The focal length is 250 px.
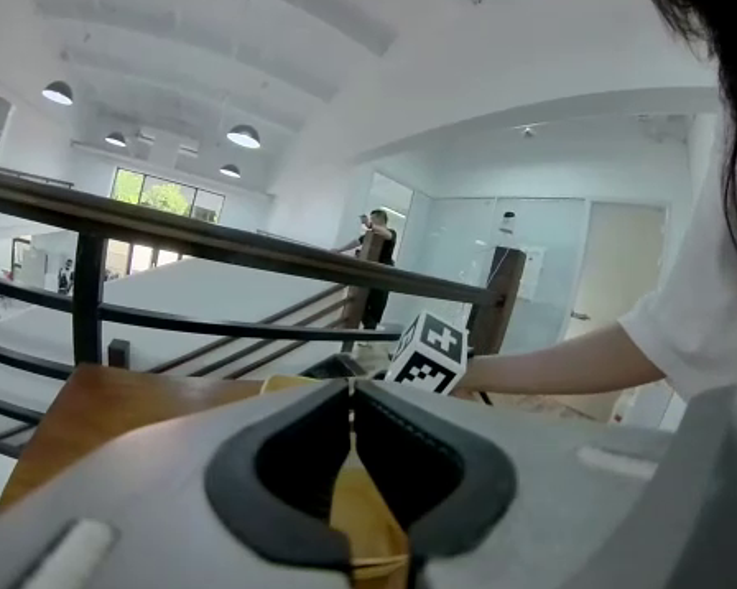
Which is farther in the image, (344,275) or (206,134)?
(206,134)

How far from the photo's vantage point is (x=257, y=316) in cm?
195.7

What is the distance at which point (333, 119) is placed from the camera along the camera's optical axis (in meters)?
3.06

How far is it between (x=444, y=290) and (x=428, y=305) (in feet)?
9.12

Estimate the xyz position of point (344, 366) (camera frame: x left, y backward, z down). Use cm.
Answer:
(19.8, -212.1, 61.4)

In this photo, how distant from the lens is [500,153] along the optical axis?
2888mm

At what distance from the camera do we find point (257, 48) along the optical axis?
7.056 ft

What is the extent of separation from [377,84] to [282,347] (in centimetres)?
302.8

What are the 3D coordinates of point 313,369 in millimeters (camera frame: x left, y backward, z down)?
(499, -2266, 699)

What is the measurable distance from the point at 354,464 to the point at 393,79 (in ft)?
9.95

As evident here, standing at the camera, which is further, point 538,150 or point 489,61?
point 538,150

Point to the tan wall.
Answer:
[366,527]

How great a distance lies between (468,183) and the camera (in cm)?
332.4

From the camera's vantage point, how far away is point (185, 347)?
1720 millimetres

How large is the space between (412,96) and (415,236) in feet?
7.54

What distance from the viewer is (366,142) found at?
238.4cm

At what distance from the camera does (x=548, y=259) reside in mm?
2623

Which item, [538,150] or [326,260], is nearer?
[326,260]
